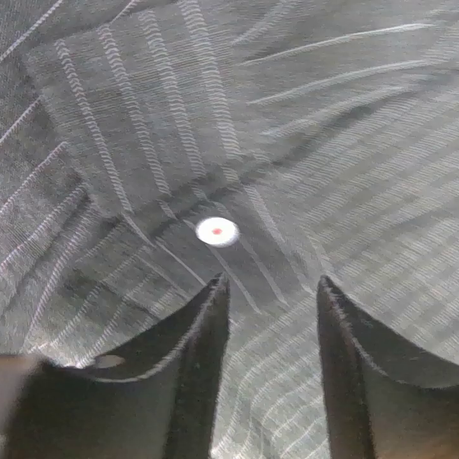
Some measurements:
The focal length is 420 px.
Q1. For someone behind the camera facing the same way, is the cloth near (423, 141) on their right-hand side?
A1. Yes

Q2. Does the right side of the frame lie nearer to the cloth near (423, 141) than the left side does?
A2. Yes

